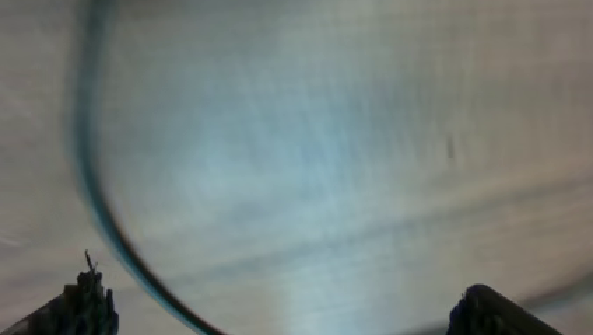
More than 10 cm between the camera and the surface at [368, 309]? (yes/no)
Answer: yes
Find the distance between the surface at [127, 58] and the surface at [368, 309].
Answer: 16.2 cm
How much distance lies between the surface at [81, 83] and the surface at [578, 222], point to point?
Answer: 20.9 cm
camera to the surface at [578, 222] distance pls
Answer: 20.2 cm
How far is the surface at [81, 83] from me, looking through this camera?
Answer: 14.4 cm
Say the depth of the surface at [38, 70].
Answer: 14.0 cm
